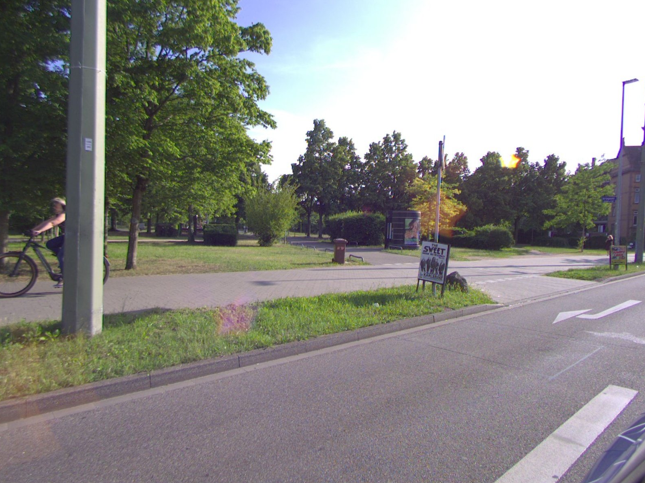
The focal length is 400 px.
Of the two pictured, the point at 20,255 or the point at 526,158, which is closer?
the point at 20,255

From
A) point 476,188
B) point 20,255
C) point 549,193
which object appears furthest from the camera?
point 549,193

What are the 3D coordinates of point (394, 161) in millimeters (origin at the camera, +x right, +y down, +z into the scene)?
(8688, -9299, 48890)

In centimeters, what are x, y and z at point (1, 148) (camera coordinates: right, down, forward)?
(-600, -167, 727)

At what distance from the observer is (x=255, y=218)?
27.8 m

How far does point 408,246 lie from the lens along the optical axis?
27.5m

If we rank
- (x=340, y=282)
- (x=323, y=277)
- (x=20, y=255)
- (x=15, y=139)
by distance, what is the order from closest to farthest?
1. (x=20, y=255)
2. (x=15, y=139)
3. (x=340, y=282)
4. (x=323, y=277)

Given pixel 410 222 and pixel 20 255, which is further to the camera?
pixel 410 222

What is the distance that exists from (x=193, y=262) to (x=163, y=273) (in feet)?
10.7

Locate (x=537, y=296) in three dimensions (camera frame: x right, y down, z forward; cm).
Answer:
(547, 136, 1048)

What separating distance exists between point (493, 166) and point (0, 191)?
54.4 m

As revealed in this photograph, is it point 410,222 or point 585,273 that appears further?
point 410,222

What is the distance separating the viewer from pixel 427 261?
9.22m

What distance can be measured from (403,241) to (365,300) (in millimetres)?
20366

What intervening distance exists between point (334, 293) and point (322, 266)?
5.24 m

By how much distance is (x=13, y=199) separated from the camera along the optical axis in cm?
905

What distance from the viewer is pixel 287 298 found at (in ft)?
24.5

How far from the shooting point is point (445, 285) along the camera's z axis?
8998mm

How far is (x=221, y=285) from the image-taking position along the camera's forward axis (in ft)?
28.6

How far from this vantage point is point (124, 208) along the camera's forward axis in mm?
41414

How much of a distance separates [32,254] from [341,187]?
4312cm

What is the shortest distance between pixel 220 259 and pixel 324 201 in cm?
3289

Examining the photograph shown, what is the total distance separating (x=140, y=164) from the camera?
964 cm
